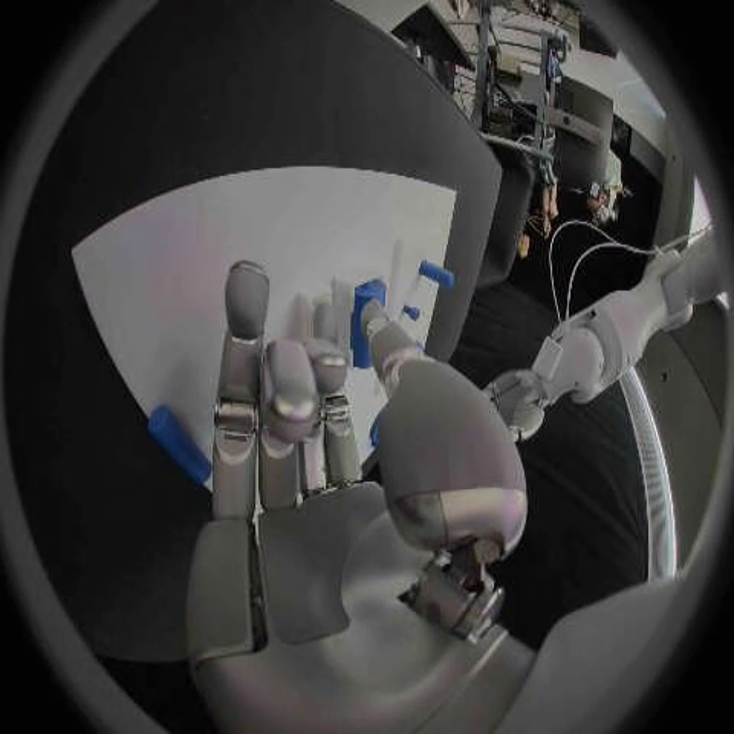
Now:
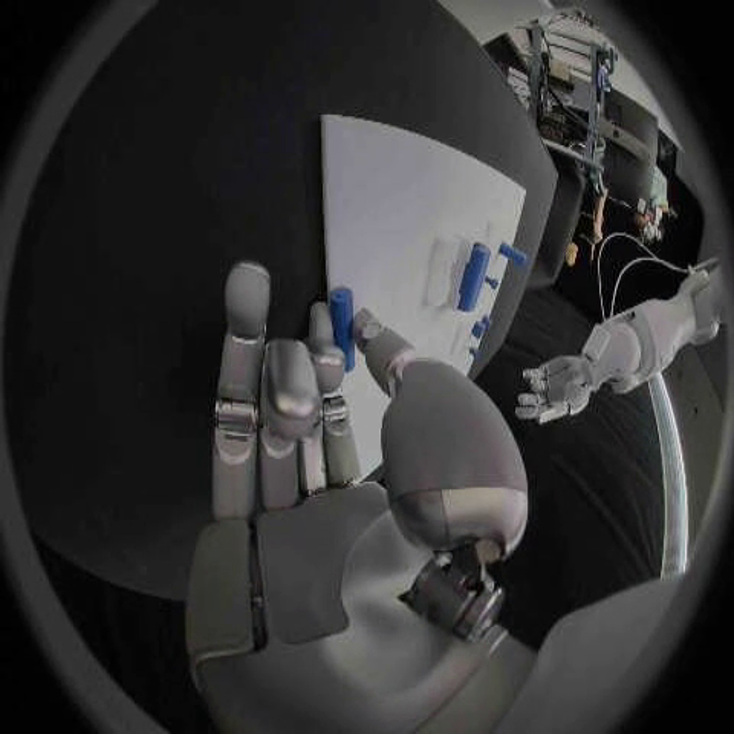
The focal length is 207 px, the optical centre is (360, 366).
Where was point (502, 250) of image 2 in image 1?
[424, 271]
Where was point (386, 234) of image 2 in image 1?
[203, 329]
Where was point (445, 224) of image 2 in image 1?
[309, 271]
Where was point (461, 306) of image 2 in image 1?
[357, 362]
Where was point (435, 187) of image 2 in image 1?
[274, 233]
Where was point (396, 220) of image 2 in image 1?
[214, 306]
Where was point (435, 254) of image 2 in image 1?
[301, 314]
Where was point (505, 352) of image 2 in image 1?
[462, 352]
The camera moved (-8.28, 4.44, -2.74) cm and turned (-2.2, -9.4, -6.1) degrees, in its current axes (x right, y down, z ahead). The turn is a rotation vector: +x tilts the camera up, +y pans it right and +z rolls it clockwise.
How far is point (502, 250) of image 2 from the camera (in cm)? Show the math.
In image 1: (424, 271)
Lens distortion: too large to triangulate
Depth by eye ≈ 23.9 cm
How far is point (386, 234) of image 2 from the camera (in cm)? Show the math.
In image 1: (203, 329)
Lens distortion: too large to triangulate
Depth by eye ≈ 12.9 cm
